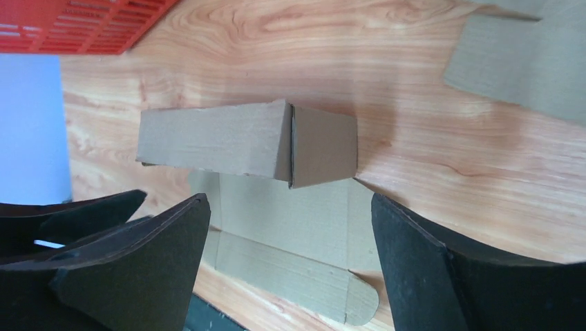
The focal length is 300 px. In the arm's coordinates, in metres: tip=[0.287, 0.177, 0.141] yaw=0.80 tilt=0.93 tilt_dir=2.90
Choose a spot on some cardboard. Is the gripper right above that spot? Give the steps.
Cardboard: at (281, 141)
Where the gripper would land: (368, 170)
Offset right in the image ≈ -0.016 m
Offset up in the image ≈ 0.028 m
Image right, in the arm's axes = (cos(yaw), sin(yaw)) = (cos(0.80), sin(0.80)) = (0.697, 0.717)
Image up, in the arm's axes = (-sin(yaw), cos(yaw)) = (-0.717, 0.697)
Move = offset right × image right + offset up × image up = -0.016 × (0.697, 0.717) + 0.028 × (-0.717, 0.697) = (-0.031, 0.008) m
Goal = tip + move = (0.287, 0.177) + (-0.031, 0.008) = (0.256, 0.185) m
Distance to move = √((-0.031)² + 0.008²) = 0.032 m
Lined up (within 0.02 m)? 0.032 ≥ 0.02, so no
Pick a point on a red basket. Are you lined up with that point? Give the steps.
Red basket: at (52, 27)
Where the gripper would land: (368, 170)
Offset right in the image ≈ -0.317 m
Offset up in the image ≈ 0.151 m
Image right, in the arm's axes = (cos(yaw), sin(yaw)) = (cos(0.80), sin(0.80)) = (0.697, 0.717)
Image up, in the arm's axes = (-sin(yaw), cos(yaw)) = (-0.717, 0.697)
Move = offset right × image right + offset up × image up = -0.317 × (0.697, 0.717) + 0.151 × (-0.717, 0.697) = (-0.329, -0.122) m
Goal = tip + move = (0.287, 0.177) + (-0.329, -0.122) = (-0.042, 0.055) m
Distance to move = √((-0.329)² + (-0.122)²) = 0.351 m
Lined up (within 0.02 m)? 0.351 ≥ 0.02, so no
